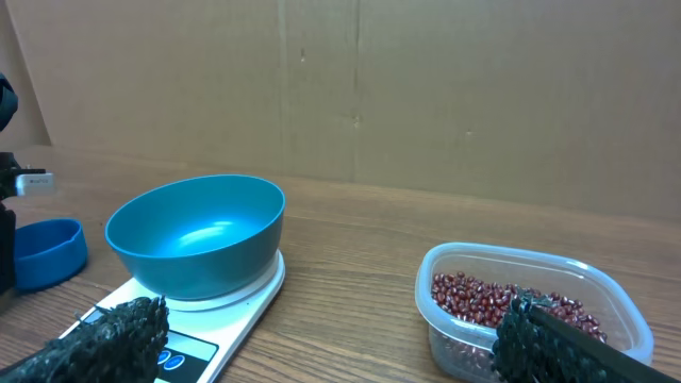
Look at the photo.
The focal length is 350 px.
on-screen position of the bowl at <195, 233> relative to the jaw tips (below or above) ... Above.
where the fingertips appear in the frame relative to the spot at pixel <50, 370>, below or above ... Above.
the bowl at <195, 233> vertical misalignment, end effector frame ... Down by 145 mm.
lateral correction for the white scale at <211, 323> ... Left by 116 mm.
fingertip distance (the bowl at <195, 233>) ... 355 mm.
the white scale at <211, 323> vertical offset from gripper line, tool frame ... Down by 170 mm.
